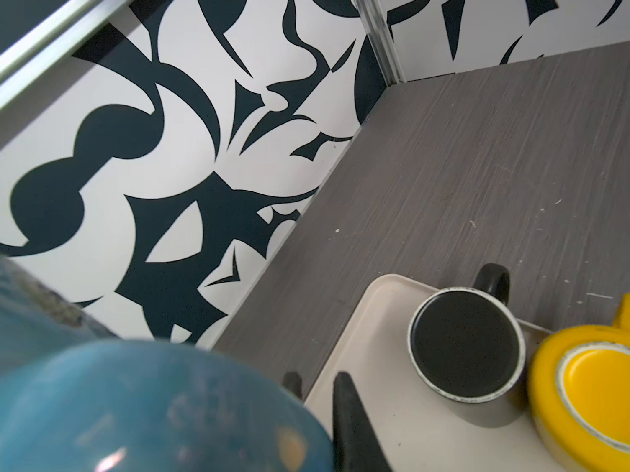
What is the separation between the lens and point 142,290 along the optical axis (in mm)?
450

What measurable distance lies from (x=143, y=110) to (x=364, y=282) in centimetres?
39.7

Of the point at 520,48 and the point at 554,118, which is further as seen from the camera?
the point at 520,48

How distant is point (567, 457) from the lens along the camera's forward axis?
6.96 inches

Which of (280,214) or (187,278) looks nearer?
(187,278)

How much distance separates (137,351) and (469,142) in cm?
51.0

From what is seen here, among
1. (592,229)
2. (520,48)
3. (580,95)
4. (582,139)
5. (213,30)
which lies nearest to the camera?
(592,229)

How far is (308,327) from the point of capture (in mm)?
414

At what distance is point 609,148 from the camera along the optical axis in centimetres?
32.4

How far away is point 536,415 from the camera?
0.184m

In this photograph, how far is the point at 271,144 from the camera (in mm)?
548

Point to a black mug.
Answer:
(466, 344)

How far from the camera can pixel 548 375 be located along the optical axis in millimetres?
175

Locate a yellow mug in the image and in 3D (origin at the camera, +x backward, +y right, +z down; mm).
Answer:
(616,394), at (-156, 167, 82)

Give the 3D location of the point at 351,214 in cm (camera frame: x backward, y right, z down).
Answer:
(-50.1, 6.5, -3.7)

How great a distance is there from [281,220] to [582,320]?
47.0cm

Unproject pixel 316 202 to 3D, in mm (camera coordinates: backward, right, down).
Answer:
(-576, 4, -64)

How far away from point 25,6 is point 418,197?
21.09 inches

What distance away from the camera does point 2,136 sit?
1.055 feet
